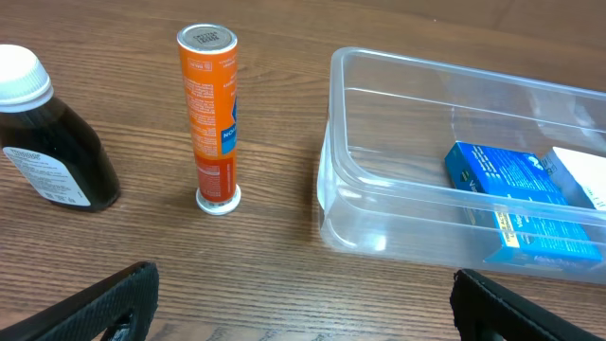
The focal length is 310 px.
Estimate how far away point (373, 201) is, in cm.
16.6
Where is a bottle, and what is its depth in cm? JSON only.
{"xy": [52, 142], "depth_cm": 17.0}
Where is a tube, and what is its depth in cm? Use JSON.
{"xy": [213, 114], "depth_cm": 16.3}
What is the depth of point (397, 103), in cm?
26.0
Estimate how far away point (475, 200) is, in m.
0.159
